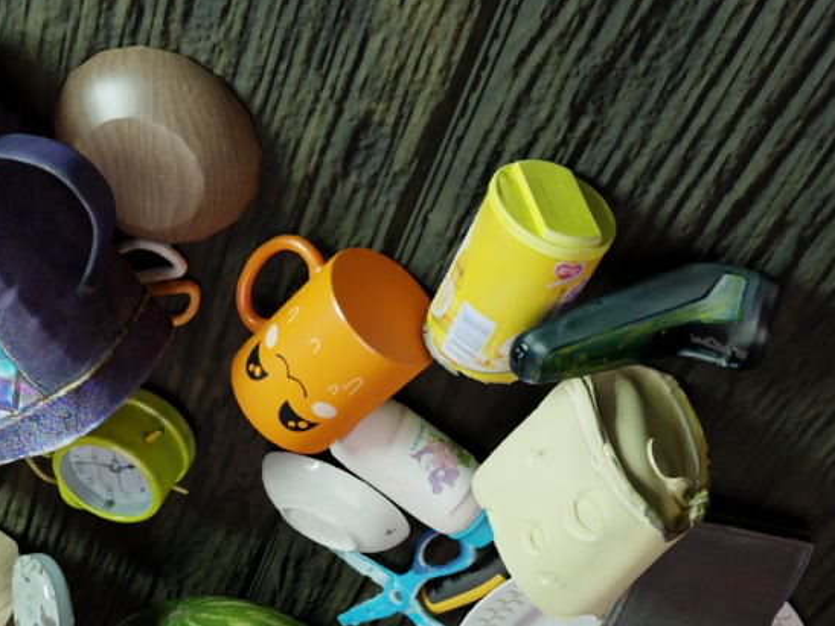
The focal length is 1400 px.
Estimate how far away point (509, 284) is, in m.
0.695
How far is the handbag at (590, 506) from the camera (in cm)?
79.0
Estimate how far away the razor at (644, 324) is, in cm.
71.6
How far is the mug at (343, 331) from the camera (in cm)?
78.6
